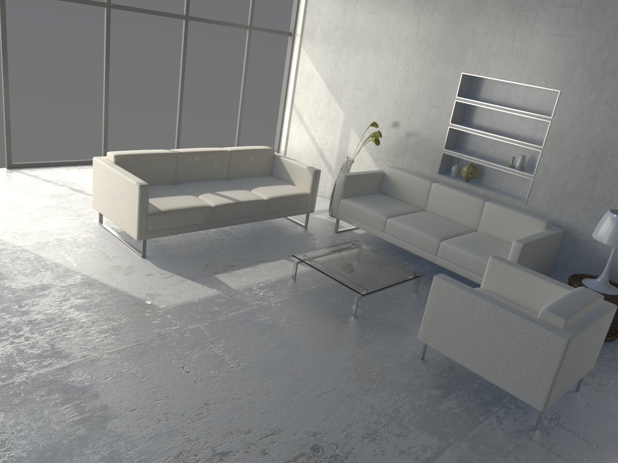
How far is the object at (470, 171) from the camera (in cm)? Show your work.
Endpoints: (469, 163), (469, 181)
True span: about 17.3 cm
Span in pixels = 181 - 163 = 18 px
Focal length: about 540 px
Depth = focal length * true span / span in pixels = 540 * 17.3 / 18 = 519.0 cm
